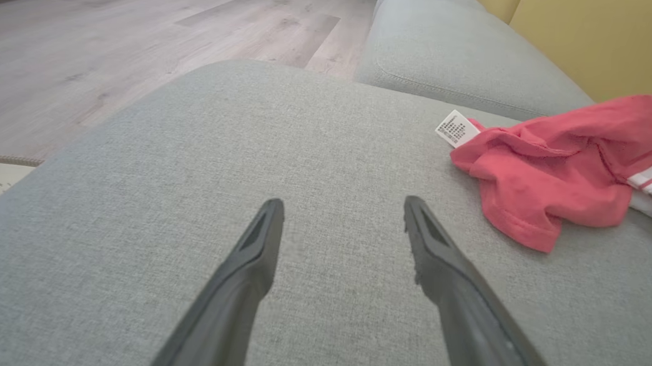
Tell which is farther away: the garment at (572, 161) or the surface at (433, 85).
surface at (433, 85)
Measure how far the surface at (25, 283) and the garment at (572, 161) are from each other. Report lengths in inches.
16.2
How far back from the lens is the surface at (482, 231) in inches?
9.0
